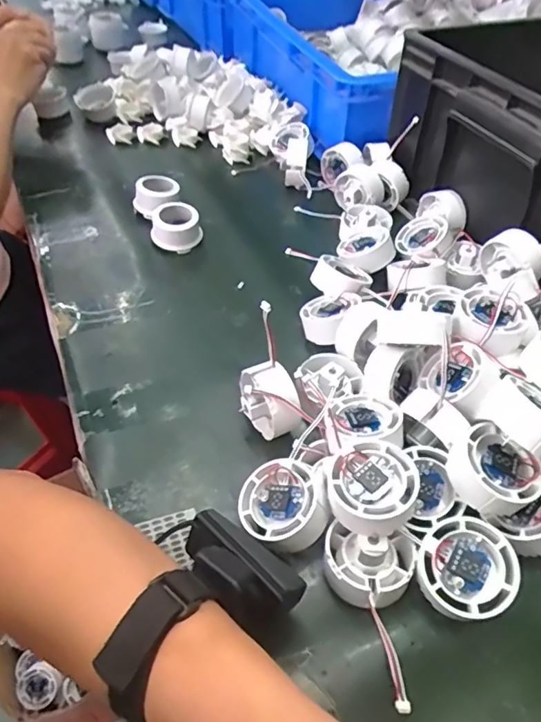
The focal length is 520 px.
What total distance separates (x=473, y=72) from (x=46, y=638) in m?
0.55

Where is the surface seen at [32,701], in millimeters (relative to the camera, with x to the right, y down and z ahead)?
(-339, 484, 741)

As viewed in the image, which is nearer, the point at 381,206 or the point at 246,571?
the point at 246,571

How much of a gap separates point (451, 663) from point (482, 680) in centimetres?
1.8

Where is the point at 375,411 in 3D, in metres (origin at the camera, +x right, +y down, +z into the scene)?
(0.077, 0.037, 0.382)

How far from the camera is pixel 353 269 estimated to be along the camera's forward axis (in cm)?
50.3

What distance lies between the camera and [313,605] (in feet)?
1.02

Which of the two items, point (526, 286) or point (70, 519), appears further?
point (526, 286)

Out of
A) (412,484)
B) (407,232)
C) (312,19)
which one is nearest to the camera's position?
(412,484)

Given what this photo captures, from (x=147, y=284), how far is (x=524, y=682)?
439mm

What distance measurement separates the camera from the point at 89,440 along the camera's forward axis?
1.275ft

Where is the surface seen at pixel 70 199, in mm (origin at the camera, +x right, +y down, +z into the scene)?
(-240, -195, 628)

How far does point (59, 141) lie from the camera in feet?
2.51

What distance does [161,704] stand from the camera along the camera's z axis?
232 mm

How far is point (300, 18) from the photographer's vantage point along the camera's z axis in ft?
2.75

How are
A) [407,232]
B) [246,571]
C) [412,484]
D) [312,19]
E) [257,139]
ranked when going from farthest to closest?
[312,19]
[257,139]
[407,232]
[412,484]
[246,571]

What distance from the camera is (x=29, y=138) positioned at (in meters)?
0.73

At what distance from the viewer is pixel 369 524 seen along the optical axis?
315mm

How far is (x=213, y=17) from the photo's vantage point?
887 millimetres

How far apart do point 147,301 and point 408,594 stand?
344mm

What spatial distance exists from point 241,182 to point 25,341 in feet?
1.44

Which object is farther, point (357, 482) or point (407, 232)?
point (407, 232)

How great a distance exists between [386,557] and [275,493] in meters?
0.08
